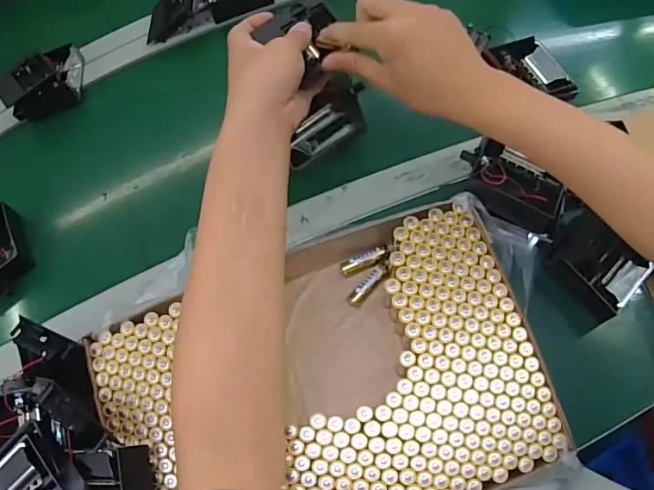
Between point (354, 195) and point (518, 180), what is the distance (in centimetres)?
16.6

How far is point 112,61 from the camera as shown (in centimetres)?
66.5

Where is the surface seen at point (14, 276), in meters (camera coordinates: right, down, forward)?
(-0.357, 0.021, 0.530)

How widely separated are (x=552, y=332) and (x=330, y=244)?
0.237 metres

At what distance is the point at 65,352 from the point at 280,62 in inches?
12.10

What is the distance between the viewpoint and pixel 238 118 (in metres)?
0.397

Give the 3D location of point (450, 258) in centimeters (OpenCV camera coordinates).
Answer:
(10.9, 1.1, 46.0)

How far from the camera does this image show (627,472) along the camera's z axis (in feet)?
2.966

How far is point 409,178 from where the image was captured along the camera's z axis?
21.68 inches

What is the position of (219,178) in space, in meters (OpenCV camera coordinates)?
(-0.080, -0.051, 0.390)

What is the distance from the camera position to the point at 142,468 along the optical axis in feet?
1.312

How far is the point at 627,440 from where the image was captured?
898 mm

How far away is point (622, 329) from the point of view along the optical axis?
1.571 ft

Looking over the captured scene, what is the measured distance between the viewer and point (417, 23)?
0.370 metres

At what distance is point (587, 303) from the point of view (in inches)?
19.15
